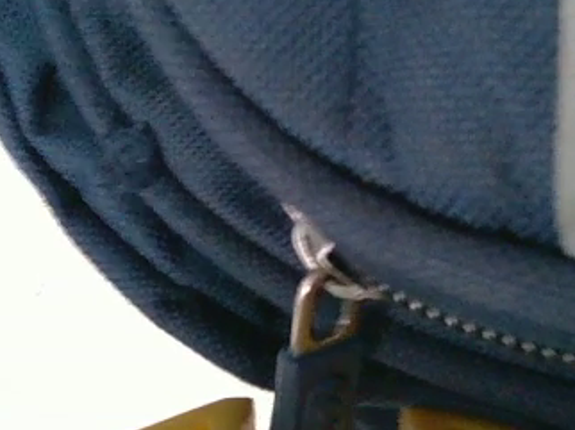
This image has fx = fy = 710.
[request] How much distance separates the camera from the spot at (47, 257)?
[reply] ~14.1 centimeters
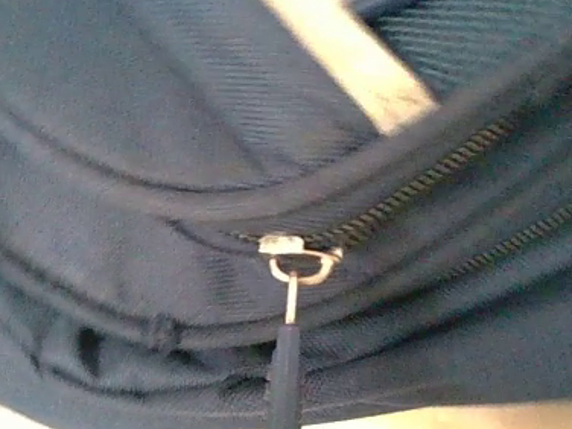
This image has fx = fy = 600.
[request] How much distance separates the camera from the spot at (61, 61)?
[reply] ~11.5 centimeters
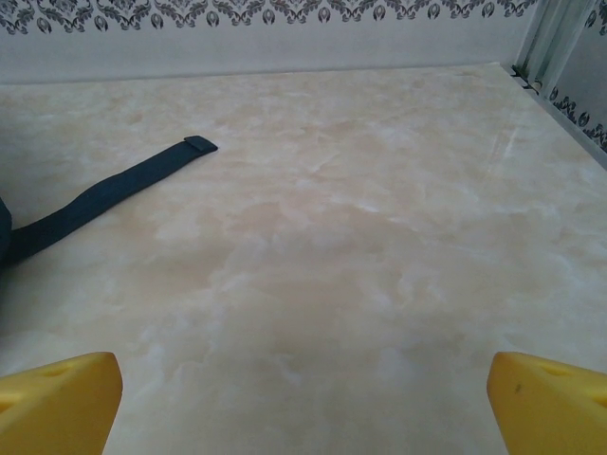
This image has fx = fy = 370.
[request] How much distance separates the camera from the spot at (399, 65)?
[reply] ~43.1 centimeters
